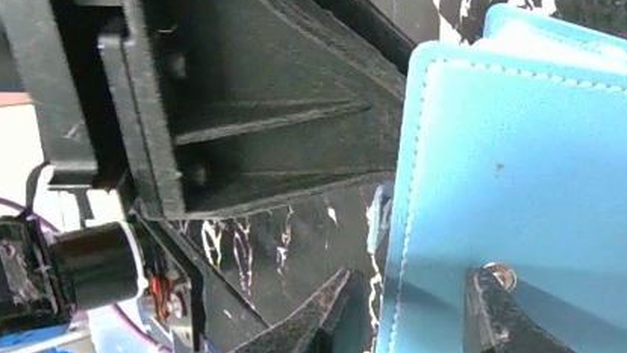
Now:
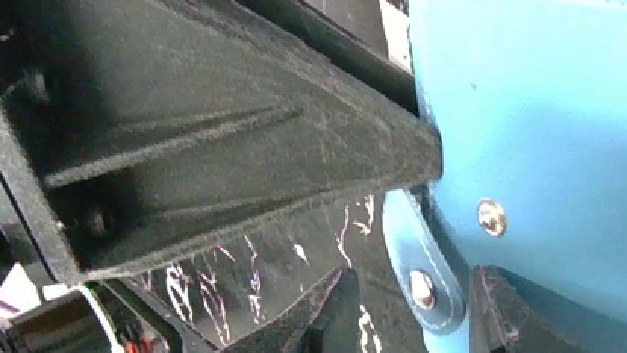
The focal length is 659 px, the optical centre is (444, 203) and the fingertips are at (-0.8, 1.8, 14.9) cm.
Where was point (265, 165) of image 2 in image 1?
[334, 146]
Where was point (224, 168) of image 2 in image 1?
[302, 144]
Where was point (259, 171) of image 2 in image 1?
[328, 150]
